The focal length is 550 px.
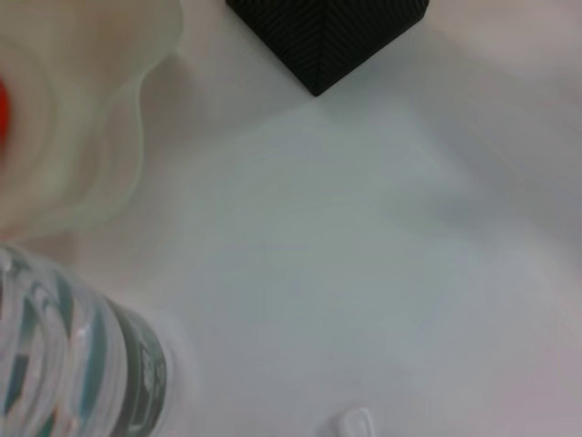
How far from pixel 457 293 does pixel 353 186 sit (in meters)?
0.065

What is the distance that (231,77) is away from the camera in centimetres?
27.0

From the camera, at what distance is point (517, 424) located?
0.222 meters

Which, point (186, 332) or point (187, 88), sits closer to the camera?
point (186, 332)

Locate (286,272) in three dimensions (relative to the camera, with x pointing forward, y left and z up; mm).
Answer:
(240, -1, -22)

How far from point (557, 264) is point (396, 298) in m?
0.072

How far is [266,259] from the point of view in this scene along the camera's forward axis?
24.2 cm

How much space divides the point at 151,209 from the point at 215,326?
0.060 meters

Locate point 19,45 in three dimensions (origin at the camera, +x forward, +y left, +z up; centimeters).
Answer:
(26.8, 12.7, 8.4)

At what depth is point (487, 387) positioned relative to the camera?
22.7 cm

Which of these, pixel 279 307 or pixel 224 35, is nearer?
pixel 279 307

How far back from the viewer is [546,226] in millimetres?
249

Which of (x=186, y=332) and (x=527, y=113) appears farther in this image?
(x=527, y=113)

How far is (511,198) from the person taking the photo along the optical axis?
252mm

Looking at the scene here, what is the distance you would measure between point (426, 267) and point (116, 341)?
14.5cm

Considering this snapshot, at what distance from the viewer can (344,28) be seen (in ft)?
0.755

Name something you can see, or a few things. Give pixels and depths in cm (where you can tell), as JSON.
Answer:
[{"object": "pen holder", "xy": [327, 36], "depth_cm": 22.6}, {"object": "bottle", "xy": [68, 364]}]

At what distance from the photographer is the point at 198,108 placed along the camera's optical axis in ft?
0.868
